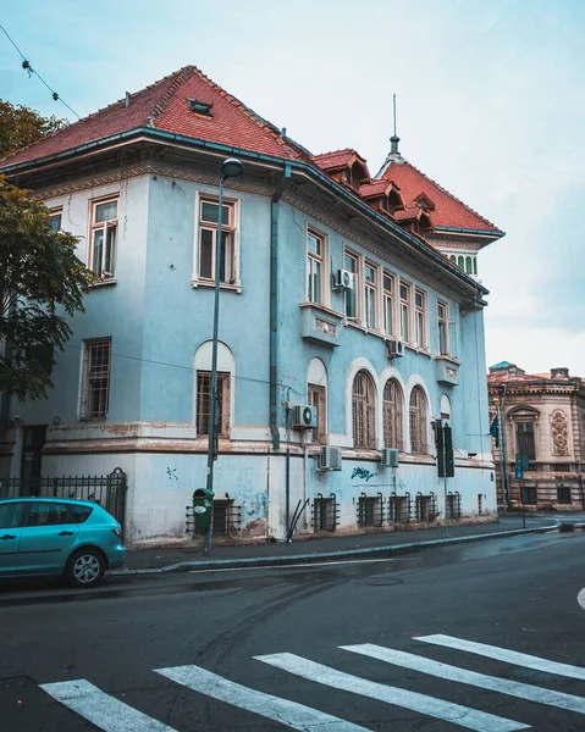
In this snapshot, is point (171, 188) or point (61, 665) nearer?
point (61, 665)

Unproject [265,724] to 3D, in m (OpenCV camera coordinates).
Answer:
(-0.19, 2.48, 5.08)

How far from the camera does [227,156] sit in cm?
1978

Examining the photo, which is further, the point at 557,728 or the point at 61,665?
the point at 61,665

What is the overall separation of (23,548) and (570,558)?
485 inches

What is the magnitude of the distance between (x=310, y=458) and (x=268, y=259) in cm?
590

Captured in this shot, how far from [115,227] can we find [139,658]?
1521 centimetres

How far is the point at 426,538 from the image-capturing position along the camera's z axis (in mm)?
22703

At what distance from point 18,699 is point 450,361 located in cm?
2742

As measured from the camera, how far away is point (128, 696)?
5.68m

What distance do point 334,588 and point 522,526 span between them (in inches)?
818

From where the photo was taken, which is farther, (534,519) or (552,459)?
(552,459)

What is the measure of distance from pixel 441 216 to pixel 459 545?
806 inches

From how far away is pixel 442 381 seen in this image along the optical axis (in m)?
30.9

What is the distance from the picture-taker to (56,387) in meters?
20.4

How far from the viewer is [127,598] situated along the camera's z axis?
10.6m

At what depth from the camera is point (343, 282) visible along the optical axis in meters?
23.6

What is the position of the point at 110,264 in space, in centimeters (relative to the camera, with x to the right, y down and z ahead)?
(-500, -280, 2019)

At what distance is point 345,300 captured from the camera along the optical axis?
80.0 feet

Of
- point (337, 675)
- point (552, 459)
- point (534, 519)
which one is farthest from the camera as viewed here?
point (552, 459)

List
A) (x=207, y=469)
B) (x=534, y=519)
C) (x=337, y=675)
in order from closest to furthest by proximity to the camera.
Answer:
(x=337, y=675)
(x=207, y=469)
(x=534, y=519)

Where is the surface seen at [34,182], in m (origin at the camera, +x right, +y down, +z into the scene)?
(-7.56, -5.39, 21.56)

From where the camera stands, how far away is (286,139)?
2362 cm
